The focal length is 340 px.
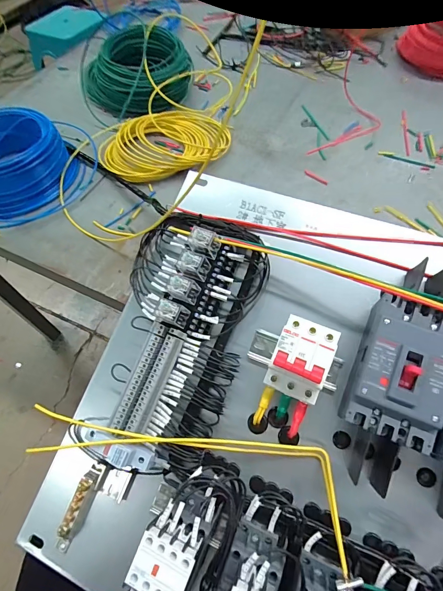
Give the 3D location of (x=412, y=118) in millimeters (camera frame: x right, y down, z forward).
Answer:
(362, -335, 651)

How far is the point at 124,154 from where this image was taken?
23.59 inches

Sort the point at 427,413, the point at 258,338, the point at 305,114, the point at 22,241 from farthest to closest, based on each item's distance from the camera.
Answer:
the point at 305,114 > the point at 22,241 > the point at 258,338 > the point at 427,413

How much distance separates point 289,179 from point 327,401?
0.36 m

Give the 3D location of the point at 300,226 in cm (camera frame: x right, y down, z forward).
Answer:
(10.1, -8.8, 43.8)

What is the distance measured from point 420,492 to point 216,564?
214 millimetres

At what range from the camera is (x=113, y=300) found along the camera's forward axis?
18.67 inches

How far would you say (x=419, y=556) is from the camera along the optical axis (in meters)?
0.33

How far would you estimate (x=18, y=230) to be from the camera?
0.55 m

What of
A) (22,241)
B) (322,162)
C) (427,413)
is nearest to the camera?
(427,413)

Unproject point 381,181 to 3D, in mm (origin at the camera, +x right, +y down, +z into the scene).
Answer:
(264, -187, 564)

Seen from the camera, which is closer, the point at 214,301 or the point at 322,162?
the point at 214,301

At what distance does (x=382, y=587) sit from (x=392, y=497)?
0.261 feet

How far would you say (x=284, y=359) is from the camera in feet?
1.08

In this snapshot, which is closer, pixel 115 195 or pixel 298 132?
pixel 115 195

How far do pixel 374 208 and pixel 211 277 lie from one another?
305 millimetres

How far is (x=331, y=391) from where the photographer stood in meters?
0.38

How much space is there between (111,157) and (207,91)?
28.9 cm

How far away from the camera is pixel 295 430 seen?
0.36 metres

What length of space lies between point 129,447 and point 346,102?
714 mm

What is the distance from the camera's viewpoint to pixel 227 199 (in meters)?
0.47

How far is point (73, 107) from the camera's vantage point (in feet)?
2.53
